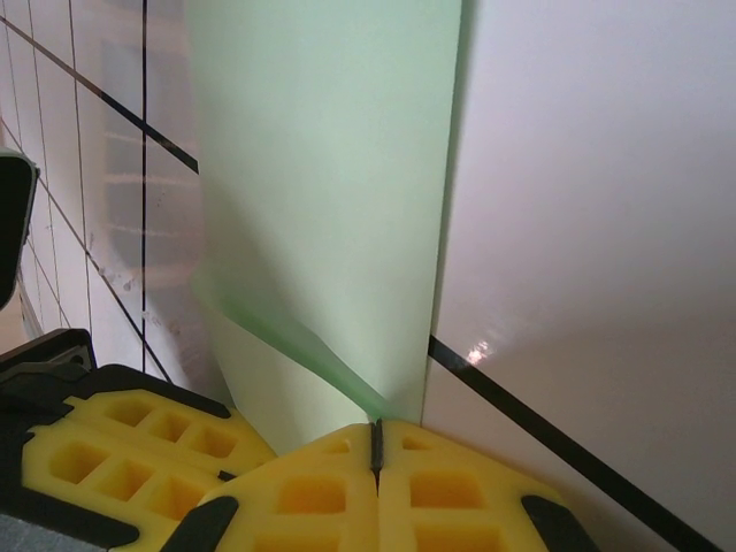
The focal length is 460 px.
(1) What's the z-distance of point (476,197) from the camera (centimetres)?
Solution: The depth is 7.1 centimetres.
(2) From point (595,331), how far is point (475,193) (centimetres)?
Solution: roughly 2.7 centimetres
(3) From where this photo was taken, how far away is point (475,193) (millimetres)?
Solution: 71 millimetres, roughly.
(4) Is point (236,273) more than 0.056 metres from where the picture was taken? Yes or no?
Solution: yes
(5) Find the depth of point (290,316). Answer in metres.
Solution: About 0.117 metres from the camera.
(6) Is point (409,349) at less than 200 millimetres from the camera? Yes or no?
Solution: yes
